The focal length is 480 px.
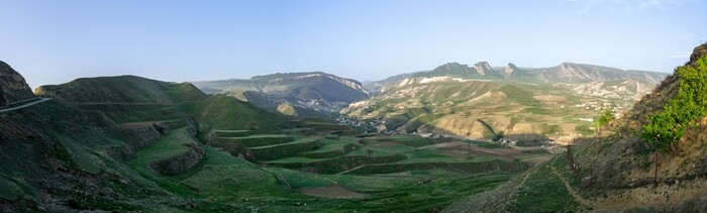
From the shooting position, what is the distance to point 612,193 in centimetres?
4650

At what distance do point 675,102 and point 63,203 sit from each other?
66.6 m

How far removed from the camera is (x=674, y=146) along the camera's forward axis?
150ft

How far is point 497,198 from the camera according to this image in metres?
56.9

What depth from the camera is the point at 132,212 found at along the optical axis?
5827 centimetres

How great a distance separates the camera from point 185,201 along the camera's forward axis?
7416cm

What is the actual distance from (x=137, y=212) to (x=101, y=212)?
4.38 metres

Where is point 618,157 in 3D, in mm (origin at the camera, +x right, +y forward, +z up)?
(29469, 52028, -5720)

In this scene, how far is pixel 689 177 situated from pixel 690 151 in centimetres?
441

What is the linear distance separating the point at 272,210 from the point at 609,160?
49.5m

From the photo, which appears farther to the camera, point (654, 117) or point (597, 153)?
point (597, 153)

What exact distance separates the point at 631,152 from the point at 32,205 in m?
62.2

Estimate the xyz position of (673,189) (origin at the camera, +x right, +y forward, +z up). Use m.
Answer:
(28.22, 41.16, -7.31)

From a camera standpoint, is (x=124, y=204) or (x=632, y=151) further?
(x=124, y=204)

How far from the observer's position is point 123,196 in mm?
67561

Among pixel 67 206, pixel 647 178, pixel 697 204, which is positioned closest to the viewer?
pixel 697 204

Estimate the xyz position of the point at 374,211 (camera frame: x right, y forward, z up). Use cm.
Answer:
(306, 6970, -1535)

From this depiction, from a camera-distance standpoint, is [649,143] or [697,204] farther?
[649,143]

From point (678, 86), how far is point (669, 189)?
83.4 feet

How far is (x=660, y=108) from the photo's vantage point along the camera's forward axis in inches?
2333

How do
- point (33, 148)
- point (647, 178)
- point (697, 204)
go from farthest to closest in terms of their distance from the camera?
point (33, 148)
point (647, 178)
point (697, 204)

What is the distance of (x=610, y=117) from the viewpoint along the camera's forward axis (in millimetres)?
65705

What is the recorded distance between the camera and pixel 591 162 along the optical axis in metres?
56.4
